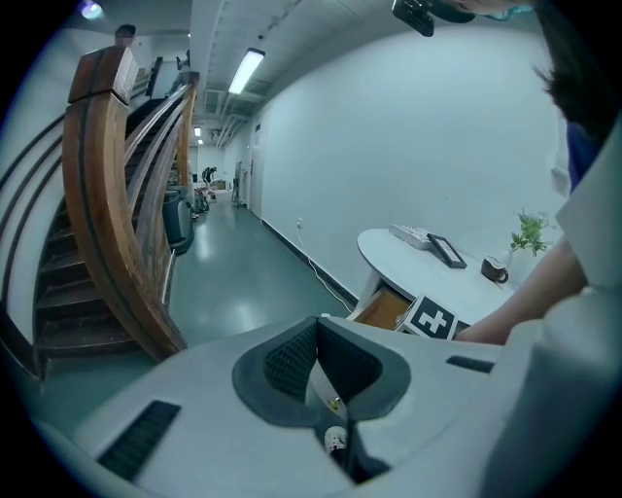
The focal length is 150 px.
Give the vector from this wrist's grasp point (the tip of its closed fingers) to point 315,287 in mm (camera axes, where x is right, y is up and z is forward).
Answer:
(8, -311, 1186)

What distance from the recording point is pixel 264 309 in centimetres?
99.4

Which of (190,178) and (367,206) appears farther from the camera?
(190,178)

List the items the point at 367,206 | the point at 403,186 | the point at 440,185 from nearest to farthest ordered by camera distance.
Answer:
the point at 440,185 → the point at 403,186 → the point at 367,206

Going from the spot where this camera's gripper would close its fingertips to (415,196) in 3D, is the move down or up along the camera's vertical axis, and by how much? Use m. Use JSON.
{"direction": "up", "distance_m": 0.324}

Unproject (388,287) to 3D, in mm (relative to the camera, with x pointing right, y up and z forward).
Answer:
(241, -131, 436)

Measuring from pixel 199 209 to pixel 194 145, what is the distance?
2.18 meters

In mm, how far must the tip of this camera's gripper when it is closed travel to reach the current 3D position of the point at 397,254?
369

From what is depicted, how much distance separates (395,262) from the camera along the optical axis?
34.7cm

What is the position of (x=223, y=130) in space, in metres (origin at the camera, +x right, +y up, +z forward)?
(-2.362, 3.041, 2.869)

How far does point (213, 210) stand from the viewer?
9.252 ft

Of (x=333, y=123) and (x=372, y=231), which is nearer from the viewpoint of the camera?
(x=372, y=231)

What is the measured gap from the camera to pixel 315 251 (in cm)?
144.8

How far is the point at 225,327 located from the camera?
0.80 m

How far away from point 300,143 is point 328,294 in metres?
1.53

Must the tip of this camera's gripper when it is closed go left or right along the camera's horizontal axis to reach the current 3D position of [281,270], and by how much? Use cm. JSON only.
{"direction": "left", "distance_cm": 33.2}

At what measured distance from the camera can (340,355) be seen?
75 mm

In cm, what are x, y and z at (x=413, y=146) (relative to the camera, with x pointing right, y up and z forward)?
(54.2, 54.7, 61.1)

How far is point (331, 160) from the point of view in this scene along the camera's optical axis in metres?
1.08

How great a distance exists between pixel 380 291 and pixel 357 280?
68.1cm

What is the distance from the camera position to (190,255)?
4.425ft

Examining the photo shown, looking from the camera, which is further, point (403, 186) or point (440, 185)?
point (403, 186)

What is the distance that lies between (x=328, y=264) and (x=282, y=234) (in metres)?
0.91

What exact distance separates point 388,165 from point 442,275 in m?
0.72

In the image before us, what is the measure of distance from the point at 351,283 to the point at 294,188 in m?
1.16

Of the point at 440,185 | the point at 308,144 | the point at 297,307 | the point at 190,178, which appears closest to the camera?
the point at 440,185

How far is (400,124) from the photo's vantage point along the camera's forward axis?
2.047 ft
